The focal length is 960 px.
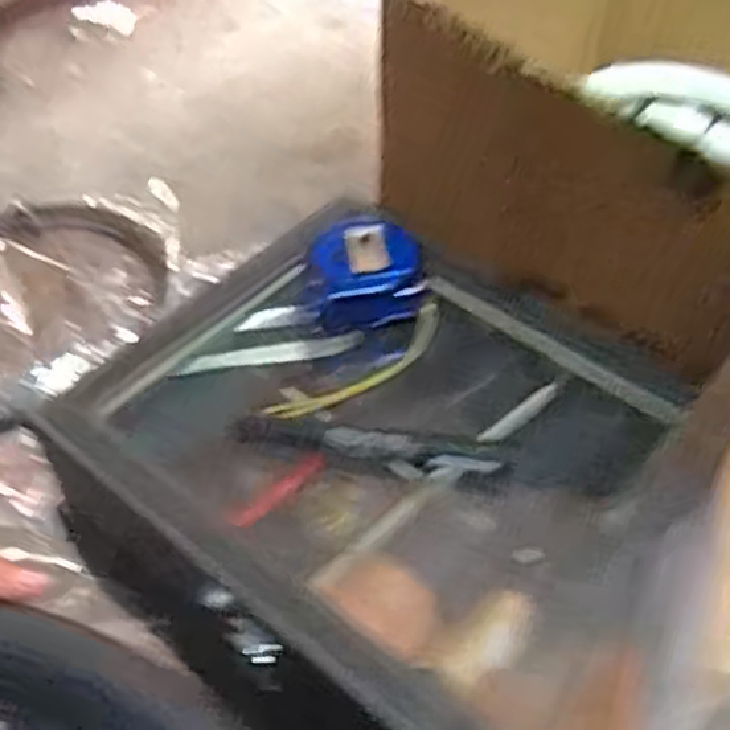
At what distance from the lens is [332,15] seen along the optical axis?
174.5cm

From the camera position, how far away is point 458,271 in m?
0.560

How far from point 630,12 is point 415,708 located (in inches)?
32.96

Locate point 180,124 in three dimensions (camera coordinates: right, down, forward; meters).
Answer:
(-0.300, -0.387, 1.623)

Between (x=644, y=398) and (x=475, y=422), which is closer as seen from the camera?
(x=644, y=398)

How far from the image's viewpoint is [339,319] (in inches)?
21.13

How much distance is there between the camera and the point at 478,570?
479 millimetres

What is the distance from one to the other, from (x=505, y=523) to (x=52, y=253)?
0.990 meters

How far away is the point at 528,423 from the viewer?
0.531 metres

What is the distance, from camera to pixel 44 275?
4.256 ft

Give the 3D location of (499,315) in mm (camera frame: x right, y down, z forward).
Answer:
(76, -26, 544)

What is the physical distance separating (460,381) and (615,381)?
0.090 metres

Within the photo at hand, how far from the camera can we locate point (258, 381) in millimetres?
531

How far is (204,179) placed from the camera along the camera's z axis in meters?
1.501

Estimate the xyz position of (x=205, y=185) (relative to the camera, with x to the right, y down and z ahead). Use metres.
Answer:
(-0.241, -0.267, 1.499)

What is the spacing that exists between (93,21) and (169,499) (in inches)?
57.59

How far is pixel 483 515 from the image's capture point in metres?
0.499

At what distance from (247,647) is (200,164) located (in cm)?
118.3

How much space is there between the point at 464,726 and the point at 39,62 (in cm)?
161.6
